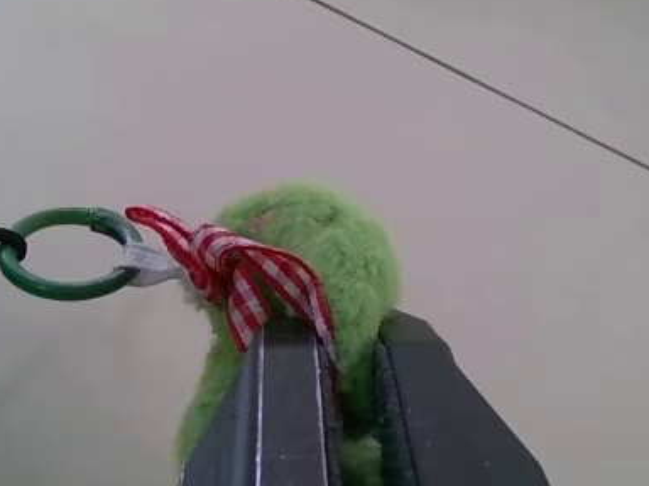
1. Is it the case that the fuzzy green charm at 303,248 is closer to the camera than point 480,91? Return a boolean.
true
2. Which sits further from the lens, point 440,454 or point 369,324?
point 369,324
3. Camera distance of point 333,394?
about 79 millimeters
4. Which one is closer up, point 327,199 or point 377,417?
point 377,417
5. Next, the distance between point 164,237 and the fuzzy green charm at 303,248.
about 25 millimeters
